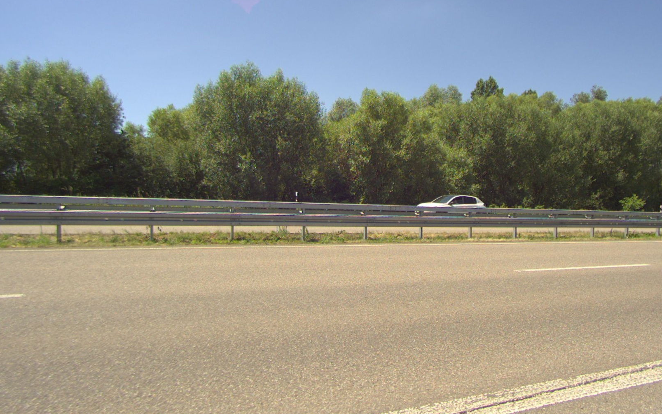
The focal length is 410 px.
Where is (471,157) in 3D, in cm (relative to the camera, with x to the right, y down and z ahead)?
(1314, -449, 3773)

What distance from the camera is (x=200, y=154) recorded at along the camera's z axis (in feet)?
98.1

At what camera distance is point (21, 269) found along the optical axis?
20.2 feet

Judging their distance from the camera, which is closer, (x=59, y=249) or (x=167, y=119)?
(x=59, y=249)

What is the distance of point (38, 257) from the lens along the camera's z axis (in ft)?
23.4

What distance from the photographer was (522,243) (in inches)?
450

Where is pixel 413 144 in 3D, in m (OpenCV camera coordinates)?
(6.18, -4.49, 30.21)

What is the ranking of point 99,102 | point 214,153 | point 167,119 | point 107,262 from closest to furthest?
point 107,262
point 99,102
point 214,153
point 167,119

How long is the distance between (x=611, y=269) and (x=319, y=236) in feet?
23.0

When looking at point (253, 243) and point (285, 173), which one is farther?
point (285, 173)

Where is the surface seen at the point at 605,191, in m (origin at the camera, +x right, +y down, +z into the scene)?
(29.13, -1.59, 42.48)

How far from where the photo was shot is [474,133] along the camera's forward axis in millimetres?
37699

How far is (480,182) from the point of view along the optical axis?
38393 millimetres

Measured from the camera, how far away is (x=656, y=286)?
21.9 ft

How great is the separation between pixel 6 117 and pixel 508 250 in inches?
1299

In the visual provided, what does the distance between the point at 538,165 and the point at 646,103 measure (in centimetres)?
2473

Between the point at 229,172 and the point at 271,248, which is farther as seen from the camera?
the point at 229,172

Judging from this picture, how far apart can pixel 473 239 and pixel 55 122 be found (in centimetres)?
2548

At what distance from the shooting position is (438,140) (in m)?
35.3

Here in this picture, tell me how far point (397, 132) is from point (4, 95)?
1000 inches

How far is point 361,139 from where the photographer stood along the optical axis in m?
30.9

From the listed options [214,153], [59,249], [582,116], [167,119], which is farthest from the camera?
[582,116]

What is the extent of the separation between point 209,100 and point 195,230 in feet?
67.1
